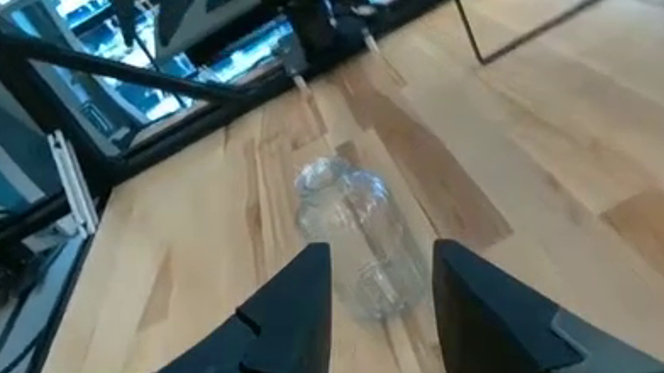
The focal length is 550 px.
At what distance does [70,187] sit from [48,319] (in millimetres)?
214

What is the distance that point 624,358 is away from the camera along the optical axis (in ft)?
0.205

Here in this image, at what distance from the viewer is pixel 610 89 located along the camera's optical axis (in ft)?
1.363

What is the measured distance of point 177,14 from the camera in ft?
1.121

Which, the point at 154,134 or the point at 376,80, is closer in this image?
the point at 376,80

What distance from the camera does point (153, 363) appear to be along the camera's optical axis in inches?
16.61

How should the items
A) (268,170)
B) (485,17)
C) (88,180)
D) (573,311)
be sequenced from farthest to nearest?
1. (88,180)
2. (485,17)
3. (268,170)
4. (573,311)

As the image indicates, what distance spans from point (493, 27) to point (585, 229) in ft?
1.128

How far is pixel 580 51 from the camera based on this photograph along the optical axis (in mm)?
478

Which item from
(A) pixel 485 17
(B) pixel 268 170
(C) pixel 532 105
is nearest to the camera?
(C) pixel 532 105

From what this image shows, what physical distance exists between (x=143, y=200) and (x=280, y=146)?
204mm

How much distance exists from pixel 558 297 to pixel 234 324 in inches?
10.49

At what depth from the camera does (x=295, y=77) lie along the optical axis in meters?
0.731

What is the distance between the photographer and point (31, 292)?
2872 mm

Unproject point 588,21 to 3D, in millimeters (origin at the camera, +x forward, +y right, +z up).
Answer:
(514, 243, 157)

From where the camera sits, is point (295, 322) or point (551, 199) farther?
point (551, 199)

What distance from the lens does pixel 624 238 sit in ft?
0.999

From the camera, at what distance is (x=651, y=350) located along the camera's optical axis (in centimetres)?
25.0

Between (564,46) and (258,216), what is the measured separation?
1.058 feet

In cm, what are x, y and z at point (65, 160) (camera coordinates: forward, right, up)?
(72.5, -35.4, 3.5)

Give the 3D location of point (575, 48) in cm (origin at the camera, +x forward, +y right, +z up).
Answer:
(48.7, 21.8, 12.4)

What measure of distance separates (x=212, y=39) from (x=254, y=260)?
70.9 cm
